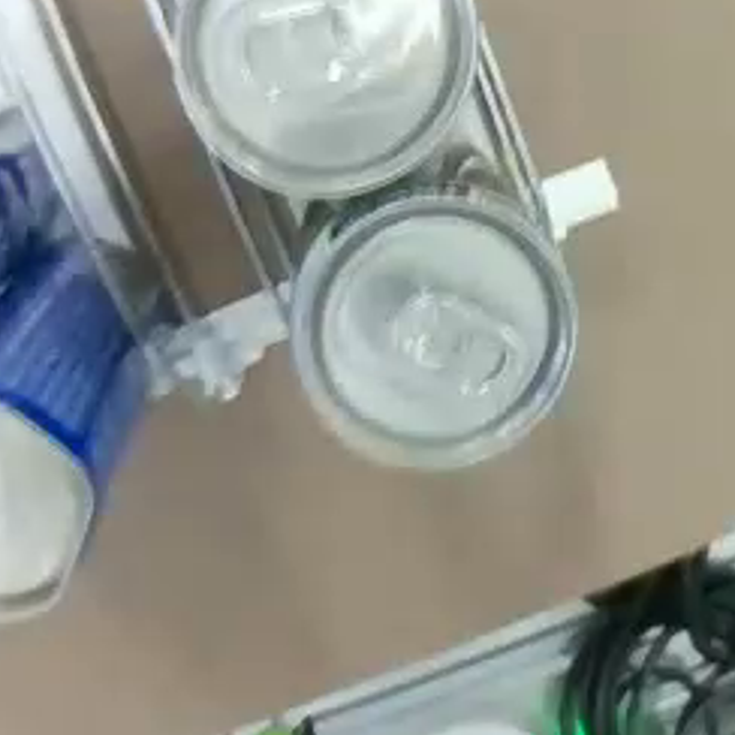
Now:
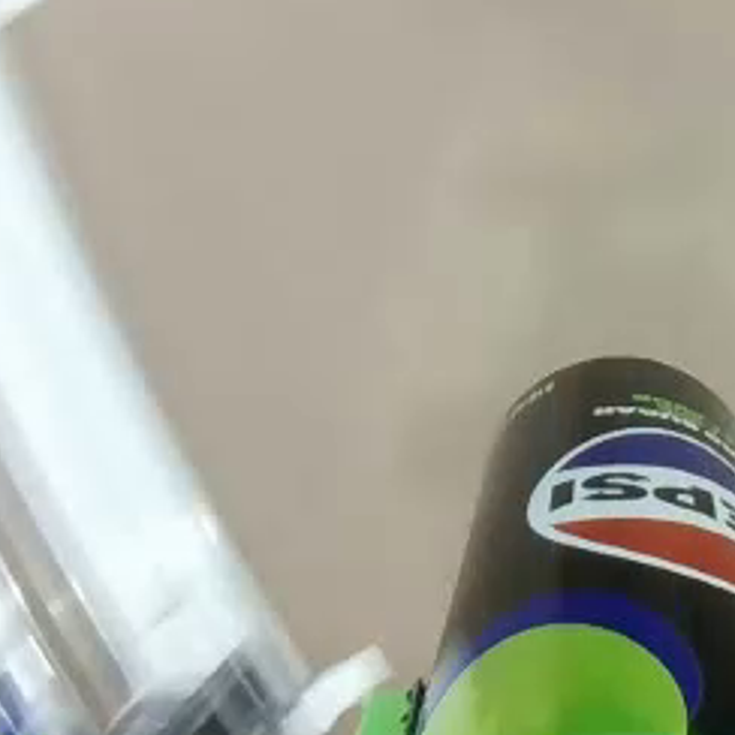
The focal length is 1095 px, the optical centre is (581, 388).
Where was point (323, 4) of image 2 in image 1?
out of view
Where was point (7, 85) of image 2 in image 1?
out of view
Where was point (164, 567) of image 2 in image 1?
out of view
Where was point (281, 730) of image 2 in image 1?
hidden
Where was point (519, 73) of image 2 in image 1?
out of view
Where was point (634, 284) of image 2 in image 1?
out of view
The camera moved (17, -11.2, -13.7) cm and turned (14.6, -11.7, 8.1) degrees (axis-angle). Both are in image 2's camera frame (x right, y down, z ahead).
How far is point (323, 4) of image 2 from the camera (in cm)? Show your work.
Same point in image 1: out of view, so can't triangulate
Depth by eye ≈ 45.9 cm
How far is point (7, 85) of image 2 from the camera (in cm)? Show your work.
Same point in image 1: out of view, so can't triangulate
Depth by eye ≈ 45.2 cm
